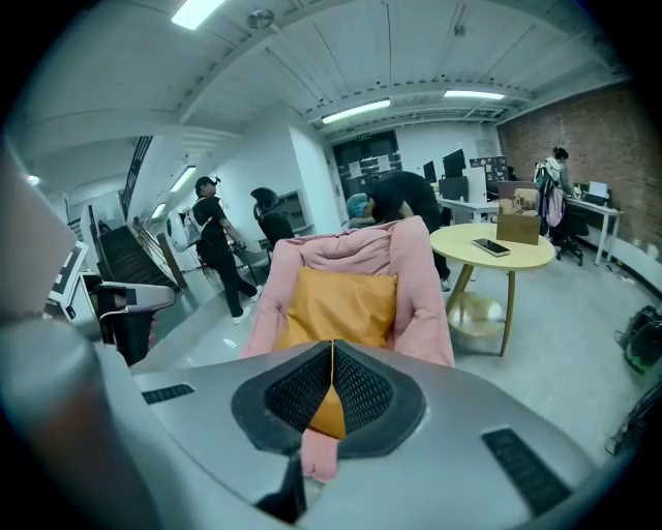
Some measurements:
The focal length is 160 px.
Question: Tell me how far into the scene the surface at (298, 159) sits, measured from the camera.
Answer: Roughly 2.14 meters

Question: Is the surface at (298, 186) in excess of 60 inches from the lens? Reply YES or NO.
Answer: YES

